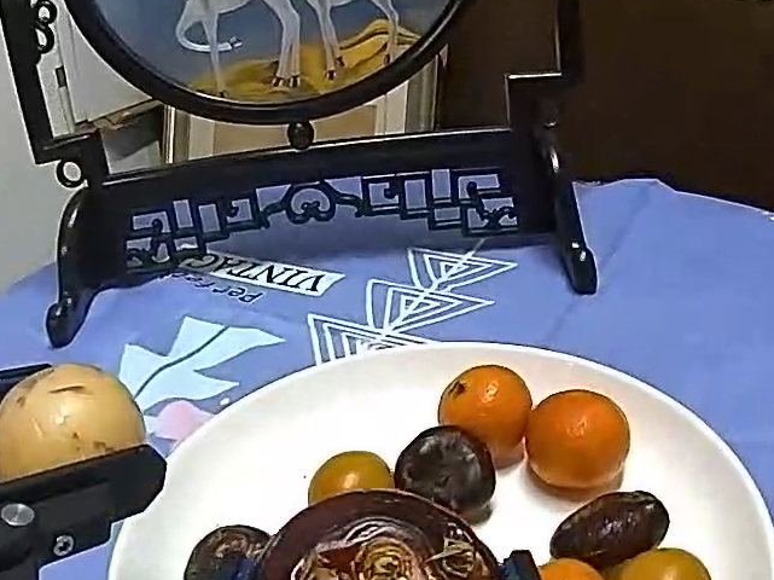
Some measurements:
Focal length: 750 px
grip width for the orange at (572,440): 4.5 centimeters
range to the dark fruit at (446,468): 29.9 centimeters
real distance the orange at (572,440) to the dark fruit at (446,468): 5.4 centimeters
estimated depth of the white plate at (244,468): 33.6 centimeters
